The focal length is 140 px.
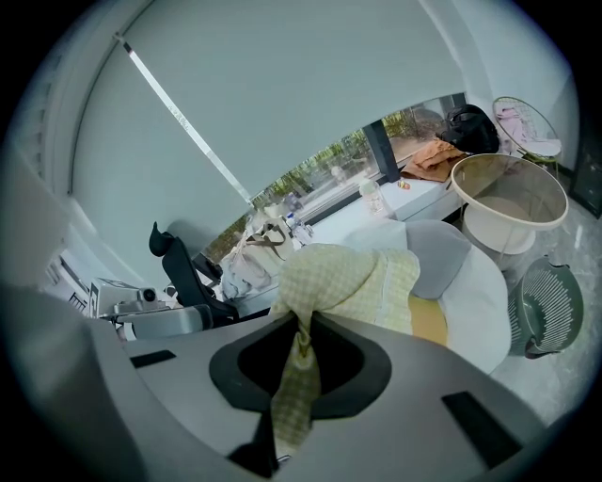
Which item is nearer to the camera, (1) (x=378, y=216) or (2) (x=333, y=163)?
(1) (x=378, y=216)

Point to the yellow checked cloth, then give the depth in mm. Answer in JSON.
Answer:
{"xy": [350, 281], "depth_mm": 110}

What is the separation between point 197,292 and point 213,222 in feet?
1.458

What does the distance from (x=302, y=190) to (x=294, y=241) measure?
517 mm

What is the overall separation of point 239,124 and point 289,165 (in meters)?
0.330

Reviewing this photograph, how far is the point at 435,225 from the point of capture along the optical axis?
43.5 centimetres

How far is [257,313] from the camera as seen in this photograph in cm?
113.8

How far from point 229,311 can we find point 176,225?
2.321 feet

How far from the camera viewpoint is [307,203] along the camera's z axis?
1199mm

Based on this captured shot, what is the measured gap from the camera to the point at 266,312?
1.133 m

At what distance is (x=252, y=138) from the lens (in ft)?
1.956

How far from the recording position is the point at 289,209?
1.177 metres

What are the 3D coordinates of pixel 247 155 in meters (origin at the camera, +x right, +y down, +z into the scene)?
(-0.289, -0.445, 0.641)

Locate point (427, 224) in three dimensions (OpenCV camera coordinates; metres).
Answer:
(0.494, -0.070, 0.462)

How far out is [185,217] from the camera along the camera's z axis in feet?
2.574

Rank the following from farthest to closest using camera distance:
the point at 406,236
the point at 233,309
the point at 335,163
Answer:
the point at 335,163 > the point at 233,309 > the point at 406,236

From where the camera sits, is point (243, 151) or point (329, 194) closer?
point (243, 151)

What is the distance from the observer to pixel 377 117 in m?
0.549
